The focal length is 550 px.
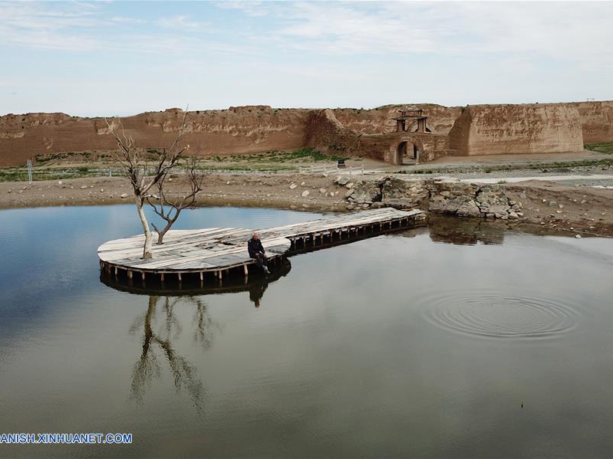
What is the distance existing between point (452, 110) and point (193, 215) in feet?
155

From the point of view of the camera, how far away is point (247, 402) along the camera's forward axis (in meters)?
9.21

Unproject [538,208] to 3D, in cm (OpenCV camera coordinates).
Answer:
(1088, -97, 2535)

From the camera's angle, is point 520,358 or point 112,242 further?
point 112,242

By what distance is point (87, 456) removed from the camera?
805 centimetres

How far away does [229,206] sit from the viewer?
3078 centimetres

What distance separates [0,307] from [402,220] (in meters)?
16.5

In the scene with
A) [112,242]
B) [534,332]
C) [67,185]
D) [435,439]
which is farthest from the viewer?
[67,185]

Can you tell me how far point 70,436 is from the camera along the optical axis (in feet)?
27.8

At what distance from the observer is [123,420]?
882cm

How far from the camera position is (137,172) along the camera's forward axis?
17237 millimetres

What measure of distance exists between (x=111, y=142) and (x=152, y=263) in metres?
49.6

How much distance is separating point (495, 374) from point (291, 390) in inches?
147

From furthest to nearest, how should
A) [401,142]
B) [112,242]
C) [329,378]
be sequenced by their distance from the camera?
[401,142] → [112,242] → [329,378]

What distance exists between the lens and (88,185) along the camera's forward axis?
3609cm

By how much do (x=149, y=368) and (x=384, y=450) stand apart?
198 inches

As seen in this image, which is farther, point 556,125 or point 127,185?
point 556,125

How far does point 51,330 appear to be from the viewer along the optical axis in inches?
486

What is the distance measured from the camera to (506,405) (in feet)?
29.4

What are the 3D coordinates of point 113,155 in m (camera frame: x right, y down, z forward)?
(-19.48, -7.53, 55.81)

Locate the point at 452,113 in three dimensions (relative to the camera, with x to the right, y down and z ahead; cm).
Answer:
(1765, -1403, 6579)

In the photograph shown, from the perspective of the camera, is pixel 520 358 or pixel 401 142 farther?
pixel 401 142

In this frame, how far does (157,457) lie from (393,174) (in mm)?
30671
